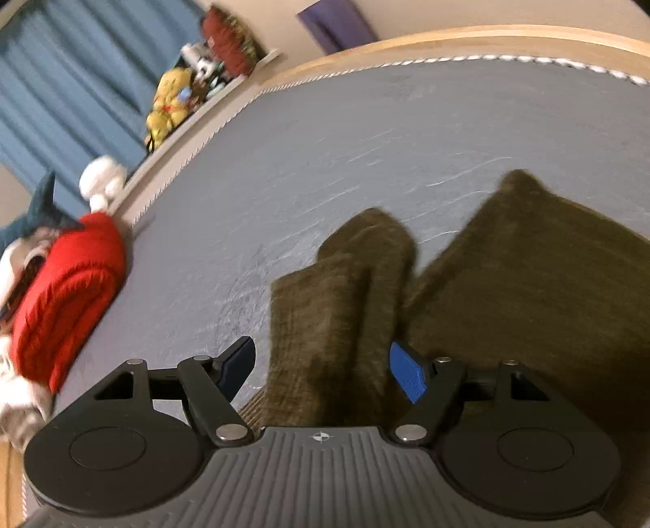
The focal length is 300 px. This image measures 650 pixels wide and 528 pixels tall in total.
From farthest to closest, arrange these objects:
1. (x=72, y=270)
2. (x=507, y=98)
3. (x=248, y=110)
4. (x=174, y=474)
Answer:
(x=248, y=110)
(x=72, y=270)
(x=507, y=98)
(x=174, y=474)

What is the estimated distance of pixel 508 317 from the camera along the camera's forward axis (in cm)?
15.8

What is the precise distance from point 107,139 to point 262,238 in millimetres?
1788

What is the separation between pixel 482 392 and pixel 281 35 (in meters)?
1.524

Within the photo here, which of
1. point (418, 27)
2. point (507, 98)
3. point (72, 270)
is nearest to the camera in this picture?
point (507, 98)

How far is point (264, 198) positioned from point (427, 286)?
1.155 feet

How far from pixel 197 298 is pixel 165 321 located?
9.1 centimetres

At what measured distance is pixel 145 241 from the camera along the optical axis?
0.862m

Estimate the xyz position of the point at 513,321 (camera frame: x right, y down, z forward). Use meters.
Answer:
(0.112, 0.028, 0.155)

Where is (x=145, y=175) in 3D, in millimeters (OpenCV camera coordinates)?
(-783, -429, 1117)

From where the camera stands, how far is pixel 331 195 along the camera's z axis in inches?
14.50

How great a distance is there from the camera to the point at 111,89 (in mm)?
1255

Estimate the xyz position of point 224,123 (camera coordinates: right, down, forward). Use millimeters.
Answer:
(-446, -664, 1179)

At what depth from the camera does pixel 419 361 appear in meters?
0.101

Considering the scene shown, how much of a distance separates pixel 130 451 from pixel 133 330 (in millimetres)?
597

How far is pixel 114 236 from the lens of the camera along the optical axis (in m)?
0.906

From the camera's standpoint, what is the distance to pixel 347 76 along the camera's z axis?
658 millimetres

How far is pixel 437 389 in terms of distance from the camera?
0.075m

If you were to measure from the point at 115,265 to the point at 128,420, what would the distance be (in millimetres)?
898

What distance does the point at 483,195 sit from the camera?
234 millimetres

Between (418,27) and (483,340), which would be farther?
(418,27)

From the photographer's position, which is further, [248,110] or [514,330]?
[248,110]

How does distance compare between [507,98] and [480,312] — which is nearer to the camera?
[480,312]
